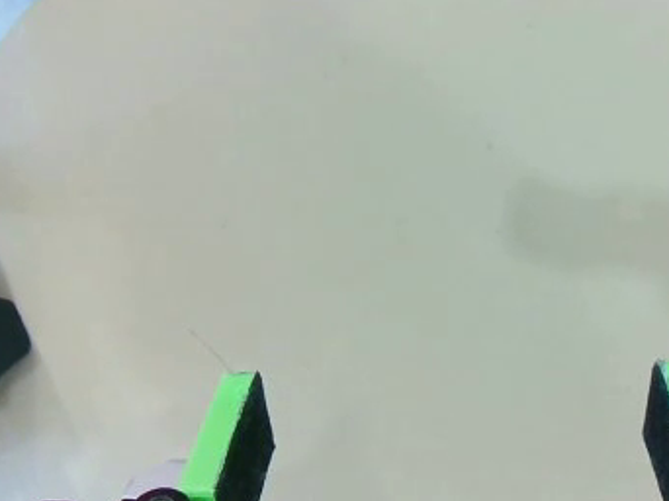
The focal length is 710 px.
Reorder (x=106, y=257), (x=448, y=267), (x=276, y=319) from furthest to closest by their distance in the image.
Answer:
(x=106, y=257)
(x=276, y=319)
(x=448, y=267)

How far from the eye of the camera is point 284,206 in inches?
14.70

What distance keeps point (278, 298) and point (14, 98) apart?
25.1 cm

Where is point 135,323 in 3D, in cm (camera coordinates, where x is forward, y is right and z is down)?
(43.5, -12.5, 4.7)

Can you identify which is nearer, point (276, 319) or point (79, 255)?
point (276, 319)

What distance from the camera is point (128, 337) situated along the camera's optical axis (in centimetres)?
44.1

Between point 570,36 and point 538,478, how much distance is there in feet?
0.705

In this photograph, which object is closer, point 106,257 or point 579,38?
point 579,38

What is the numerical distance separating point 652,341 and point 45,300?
1.273ft

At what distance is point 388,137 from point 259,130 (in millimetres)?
75

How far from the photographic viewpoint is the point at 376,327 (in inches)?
14.16

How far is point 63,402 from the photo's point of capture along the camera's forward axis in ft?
1.582

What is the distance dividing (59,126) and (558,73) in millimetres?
319

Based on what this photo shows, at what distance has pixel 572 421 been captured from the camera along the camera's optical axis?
32.1 centimetres

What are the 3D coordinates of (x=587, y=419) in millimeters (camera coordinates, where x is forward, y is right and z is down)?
(318, 118, 83)

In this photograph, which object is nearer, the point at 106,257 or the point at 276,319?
the point at 276,319

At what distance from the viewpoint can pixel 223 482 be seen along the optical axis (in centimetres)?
10.8

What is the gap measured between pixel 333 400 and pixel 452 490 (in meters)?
0.079

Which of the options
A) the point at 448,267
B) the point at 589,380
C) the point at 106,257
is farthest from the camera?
the point at 106,257

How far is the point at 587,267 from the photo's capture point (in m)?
0.307

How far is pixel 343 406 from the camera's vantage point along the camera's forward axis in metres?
0.376

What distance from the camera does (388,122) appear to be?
341mm

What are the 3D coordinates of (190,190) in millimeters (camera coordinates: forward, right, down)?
(400, -83, -33)
